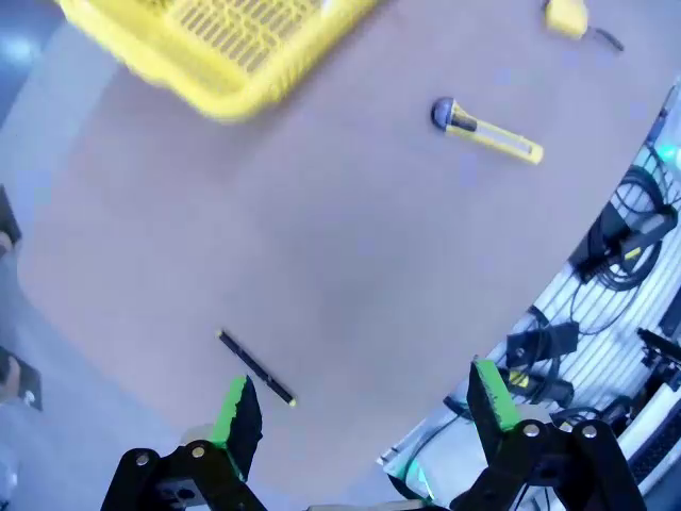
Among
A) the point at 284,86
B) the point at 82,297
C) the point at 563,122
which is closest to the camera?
the point at 284,86

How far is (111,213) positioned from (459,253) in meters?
0.428

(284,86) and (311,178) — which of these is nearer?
(284,86)

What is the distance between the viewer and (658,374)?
0.625 m

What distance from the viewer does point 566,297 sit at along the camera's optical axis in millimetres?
607

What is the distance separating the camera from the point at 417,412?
0.481 meters

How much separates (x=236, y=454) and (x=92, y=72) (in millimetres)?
622

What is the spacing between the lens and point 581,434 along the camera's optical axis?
0.082 metres

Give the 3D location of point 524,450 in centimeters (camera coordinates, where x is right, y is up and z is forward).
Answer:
(4.8, -4.9, 8.3)

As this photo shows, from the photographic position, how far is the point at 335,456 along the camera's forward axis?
495 millimetres

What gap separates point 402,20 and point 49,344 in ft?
5.754

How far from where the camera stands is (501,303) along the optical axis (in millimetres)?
452

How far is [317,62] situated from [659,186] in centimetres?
68.3

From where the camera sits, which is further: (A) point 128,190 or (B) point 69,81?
(B) point 69,81

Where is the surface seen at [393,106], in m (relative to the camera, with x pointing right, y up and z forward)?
(0.061, 0.168, 0.403)

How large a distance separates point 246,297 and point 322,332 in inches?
3.94

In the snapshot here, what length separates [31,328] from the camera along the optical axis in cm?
130.0

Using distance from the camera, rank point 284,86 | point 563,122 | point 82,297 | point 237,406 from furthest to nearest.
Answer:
point 82,297 → point 563,122 → point 284,86 → point 237,406

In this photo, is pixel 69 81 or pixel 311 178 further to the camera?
pixel 69 81

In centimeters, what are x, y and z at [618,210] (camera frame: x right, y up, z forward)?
(51.3, 8.9, 57.0)

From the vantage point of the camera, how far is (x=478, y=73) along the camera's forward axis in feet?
1.296

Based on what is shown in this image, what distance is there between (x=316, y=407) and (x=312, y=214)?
9.76 inches

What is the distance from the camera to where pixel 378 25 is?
38.3cm
